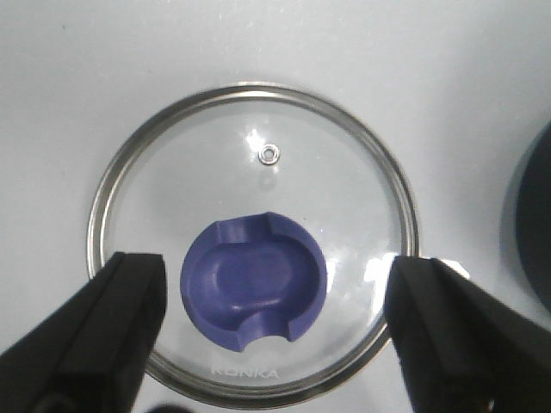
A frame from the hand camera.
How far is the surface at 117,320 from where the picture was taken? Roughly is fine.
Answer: 8 cm.
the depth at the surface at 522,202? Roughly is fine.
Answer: Depth: 22 cm.
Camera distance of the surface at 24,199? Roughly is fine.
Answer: That's 22 cm.
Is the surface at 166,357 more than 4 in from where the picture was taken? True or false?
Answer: true
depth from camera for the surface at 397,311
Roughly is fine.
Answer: 10 cm or so.
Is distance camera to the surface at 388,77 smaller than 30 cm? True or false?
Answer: true
